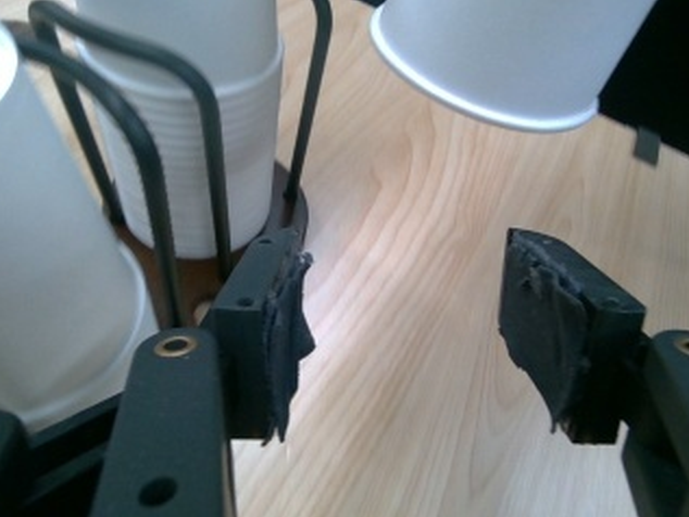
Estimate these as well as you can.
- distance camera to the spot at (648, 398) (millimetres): 68
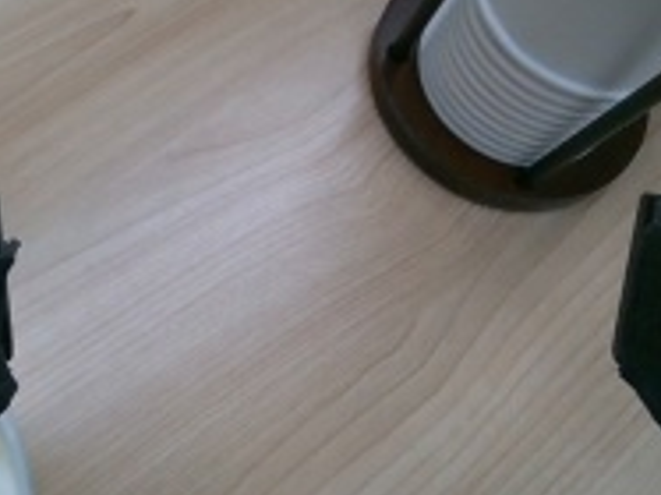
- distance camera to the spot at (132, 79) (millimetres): 273
